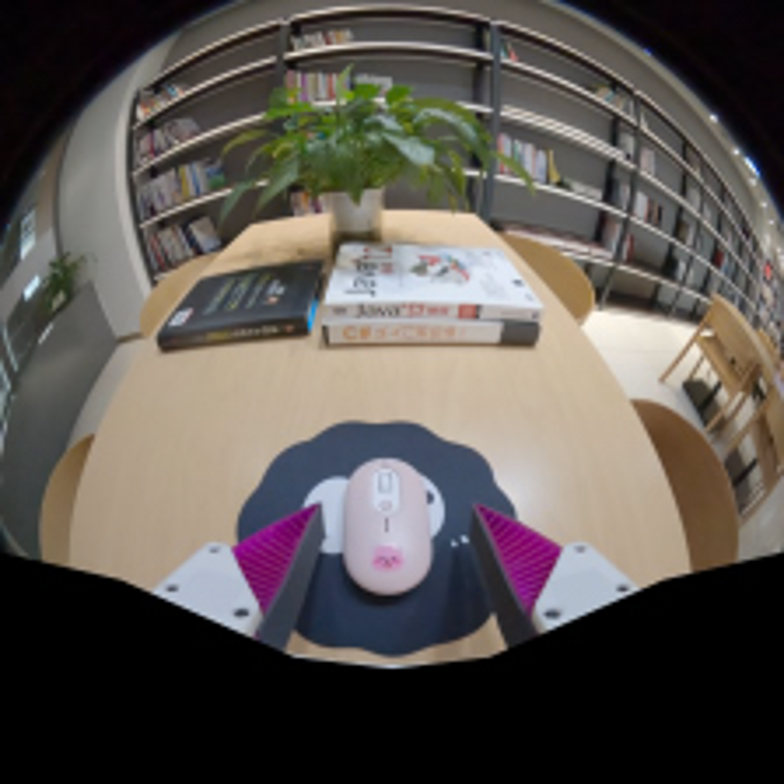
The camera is 22.9 cm above the table.
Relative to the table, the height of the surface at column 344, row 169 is 19.0 cm.
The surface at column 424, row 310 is 4.3 cm above the table.
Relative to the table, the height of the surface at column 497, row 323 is 3.1 cm.
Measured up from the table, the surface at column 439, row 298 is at 5.3 cm.
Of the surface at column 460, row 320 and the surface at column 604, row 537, the surface at column 460, row 320 is higher.
